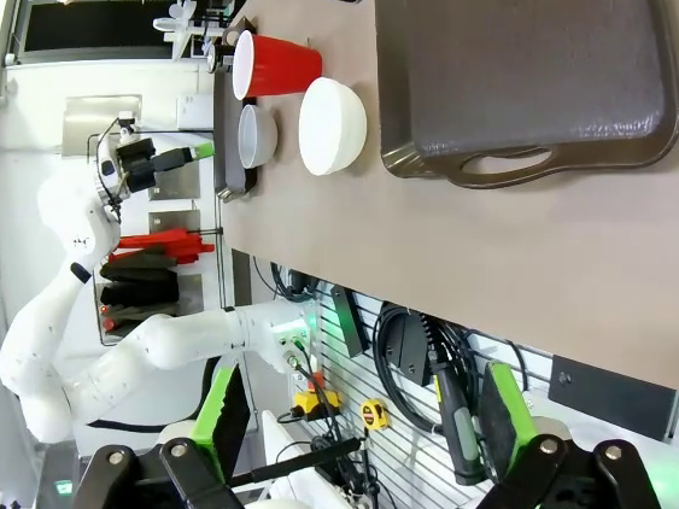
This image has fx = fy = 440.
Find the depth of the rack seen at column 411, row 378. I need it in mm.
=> The rack seen at column 411, row 378 appears at a camera distance of 678 mm.
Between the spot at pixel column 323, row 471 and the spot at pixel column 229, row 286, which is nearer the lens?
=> Of the spot at pixel column 229, row 286 and the spot at pixel column 323, row 471, the lower depth value goes to the spot at pixel column 323, row 471.
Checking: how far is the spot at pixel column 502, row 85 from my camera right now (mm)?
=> The distance from the camera to the spot at pixel column 502, row 85 is 302 mm.
